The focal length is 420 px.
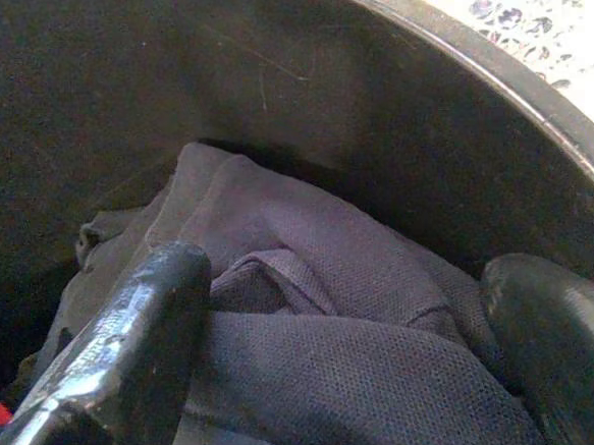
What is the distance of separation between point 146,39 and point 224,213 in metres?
0.06

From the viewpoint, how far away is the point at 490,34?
0.394 ft

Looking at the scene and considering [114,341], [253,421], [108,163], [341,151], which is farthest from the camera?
[108,163]

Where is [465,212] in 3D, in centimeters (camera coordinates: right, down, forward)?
(4.6, -0.3, 11.1)

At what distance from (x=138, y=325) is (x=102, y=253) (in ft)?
0.52

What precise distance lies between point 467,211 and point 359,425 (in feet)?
0.21

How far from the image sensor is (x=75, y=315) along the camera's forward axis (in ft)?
0.62

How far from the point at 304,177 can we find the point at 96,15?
8.4cm

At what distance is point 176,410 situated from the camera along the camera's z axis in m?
0.08

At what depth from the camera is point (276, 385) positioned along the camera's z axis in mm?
81

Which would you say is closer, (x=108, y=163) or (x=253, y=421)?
(x=253, y=421)

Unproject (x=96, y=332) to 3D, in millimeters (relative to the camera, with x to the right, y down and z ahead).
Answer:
(-30, 17, 64)

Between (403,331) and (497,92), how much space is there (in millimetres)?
51

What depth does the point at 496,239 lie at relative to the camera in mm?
108

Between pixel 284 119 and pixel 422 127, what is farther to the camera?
pixel 284 119

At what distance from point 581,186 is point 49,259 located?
0.26 m

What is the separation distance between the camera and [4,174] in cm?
18.5

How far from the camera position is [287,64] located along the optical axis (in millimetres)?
127

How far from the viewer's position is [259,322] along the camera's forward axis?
9.1 centimetres

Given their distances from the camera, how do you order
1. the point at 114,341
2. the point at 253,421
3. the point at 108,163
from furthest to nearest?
the point at 108,163, the point at 253,421, the point at 114,341

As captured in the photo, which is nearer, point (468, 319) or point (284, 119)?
point (468, 319)

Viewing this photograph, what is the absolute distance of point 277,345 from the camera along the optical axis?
0.08m

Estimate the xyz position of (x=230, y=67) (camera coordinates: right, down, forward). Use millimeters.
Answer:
(-22, -53, 142)
